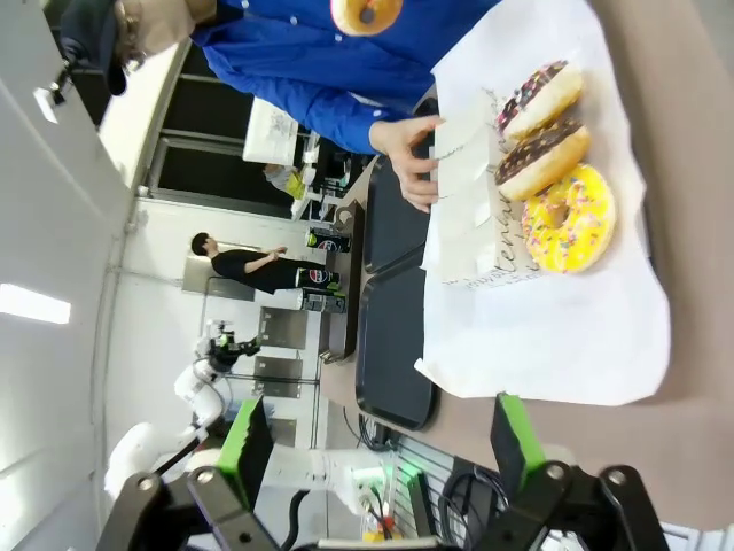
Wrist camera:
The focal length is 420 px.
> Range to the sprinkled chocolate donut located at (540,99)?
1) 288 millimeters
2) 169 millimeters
1
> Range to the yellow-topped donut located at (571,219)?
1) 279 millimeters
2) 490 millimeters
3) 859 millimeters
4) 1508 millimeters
1
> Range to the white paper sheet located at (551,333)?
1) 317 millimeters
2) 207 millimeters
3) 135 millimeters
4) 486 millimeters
1
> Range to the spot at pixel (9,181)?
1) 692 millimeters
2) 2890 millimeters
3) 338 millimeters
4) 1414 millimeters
4
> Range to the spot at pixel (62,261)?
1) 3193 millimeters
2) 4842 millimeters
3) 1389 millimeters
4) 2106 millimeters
4
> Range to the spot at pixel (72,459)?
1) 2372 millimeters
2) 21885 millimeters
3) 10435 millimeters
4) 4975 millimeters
1
